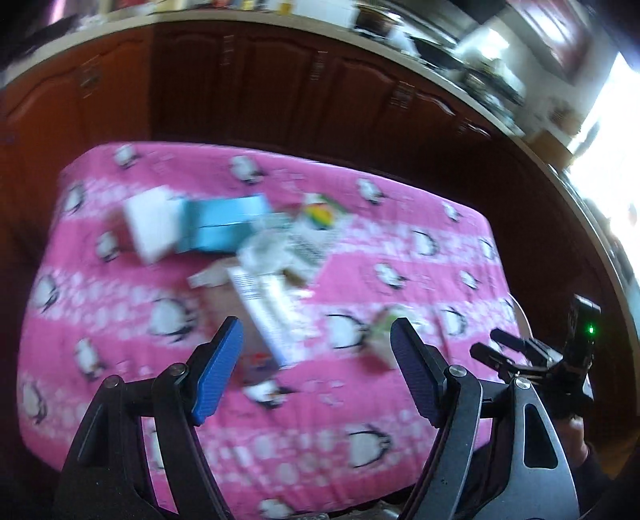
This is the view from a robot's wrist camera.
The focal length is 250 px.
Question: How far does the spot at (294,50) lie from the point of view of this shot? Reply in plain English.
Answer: 29.5 inches, roughly.

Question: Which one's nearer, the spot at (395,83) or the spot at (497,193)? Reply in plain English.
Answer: Should be the spot at (395,83).

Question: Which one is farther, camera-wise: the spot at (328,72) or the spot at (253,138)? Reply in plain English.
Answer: Farther: the spot at (253,138)

